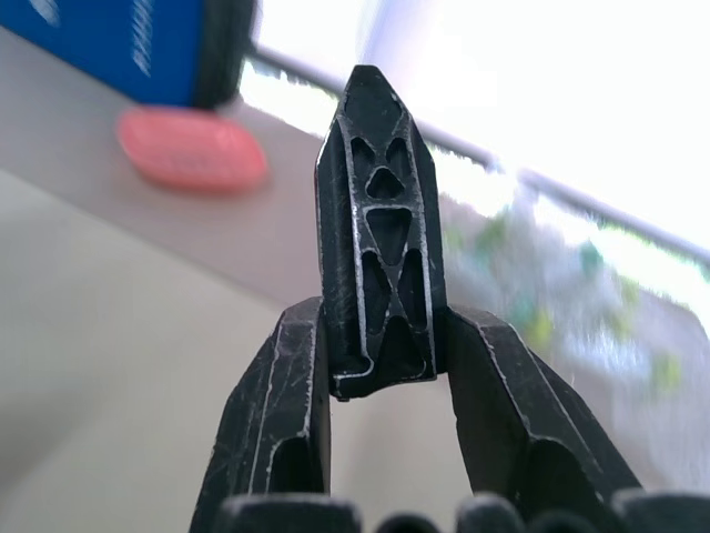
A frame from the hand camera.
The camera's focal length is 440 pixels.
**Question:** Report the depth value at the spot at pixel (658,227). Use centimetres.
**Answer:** Approximately 81.1 centimetres.

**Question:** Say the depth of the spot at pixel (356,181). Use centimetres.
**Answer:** 9.4 centimetres from the camera.

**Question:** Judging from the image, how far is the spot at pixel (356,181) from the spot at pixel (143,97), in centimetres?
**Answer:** The distance is about 53.4 centimetres.

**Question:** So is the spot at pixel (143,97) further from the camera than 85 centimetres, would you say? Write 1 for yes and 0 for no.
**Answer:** 0

